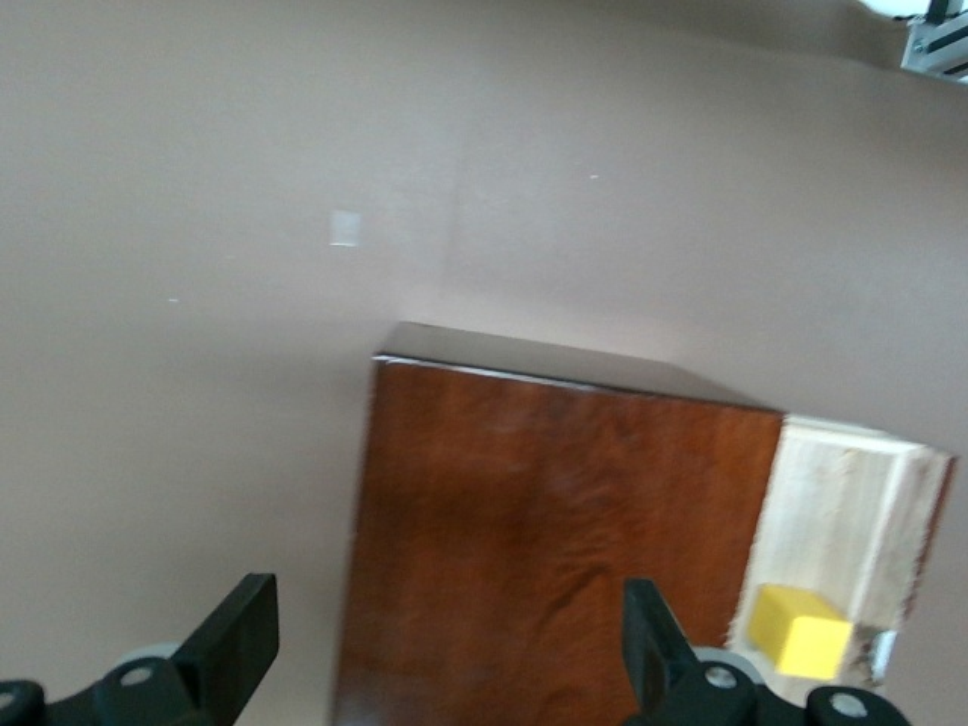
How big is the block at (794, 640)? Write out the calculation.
Real size ≈ 6.8 cm
Endpoints: (783, 675), (811, 593)
Size in the image = √((811 - 783)² + (675 - 593)²) = 87 px
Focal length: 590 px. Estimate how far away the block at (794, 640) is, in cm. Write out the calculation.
Depth = focal length × real size / size in the image = 590 × 6.8 / 87 = 46.1 cm
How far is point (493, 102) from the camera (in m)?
0.51
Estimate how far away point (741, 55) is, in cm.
52.6
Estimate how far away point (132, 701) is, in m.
0.10
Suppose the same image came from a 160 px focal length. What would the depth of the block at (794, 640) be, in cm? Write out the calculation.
Depth = focal length × real size / size in the image = 160 × 6.8 / 87 = 12.5 cm
